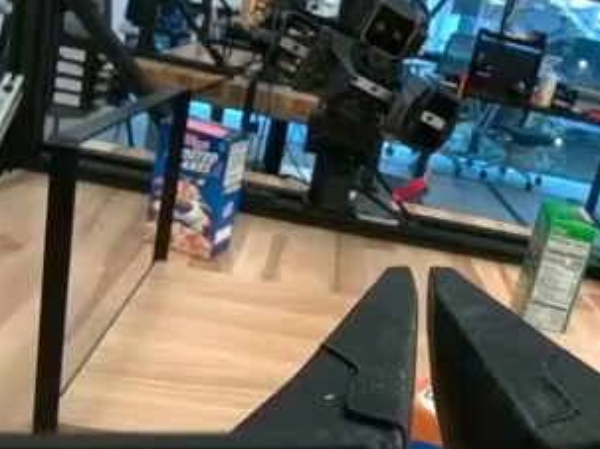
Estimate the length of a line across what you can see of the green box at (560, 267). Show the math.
Physical span ~ 5.0 cm
Edge pixels: (528, 257), (583, 274)
Span in the image = sqrt((583 - 528)**2 + (274 - 257)**2) = 58 px
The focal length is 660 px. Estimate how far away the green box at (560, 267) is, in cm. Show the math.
Depth = focal length * physical span / span in the image = 660 * 5.0 / 58 = 56.9 cm
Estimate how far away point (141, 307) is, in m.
0.381
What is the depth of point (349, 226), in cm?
76.1
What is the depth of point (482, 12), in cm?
455.9
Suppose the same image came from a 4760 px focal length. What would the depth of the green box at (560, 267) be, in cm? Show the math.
Depth = focal length * physical span / span in the image = 4760 * 5.0 / 58 = 410.3 cm
